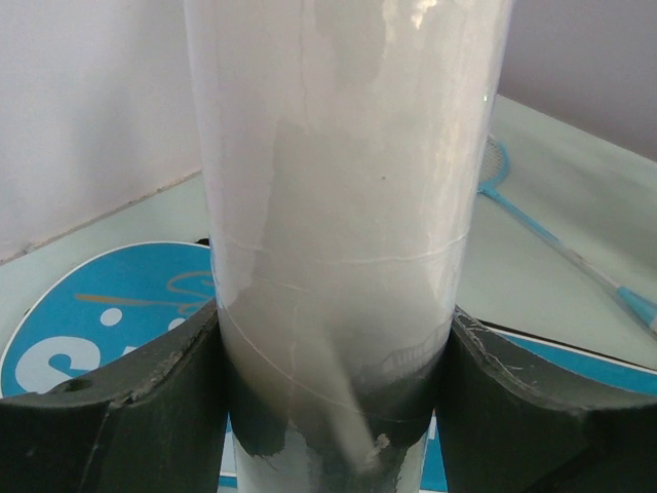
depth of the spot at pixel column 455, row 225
approximately 8.9 centimeters
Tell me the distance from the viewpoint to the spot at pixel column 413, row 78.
approximately 6.9 centimeters
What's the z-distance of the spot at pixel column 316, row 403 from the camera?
approximately 9.8 centimeters
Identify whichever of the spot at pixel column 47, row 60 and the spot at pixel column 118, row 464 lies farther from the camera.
the spot at pixel column 47, row 60
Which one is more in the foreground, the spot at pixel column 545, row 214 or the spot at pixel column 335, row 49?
the spot at pixel column 335, row 49
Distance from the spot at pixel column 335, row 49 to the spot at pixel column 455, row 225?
approximately 4.2 centimeters
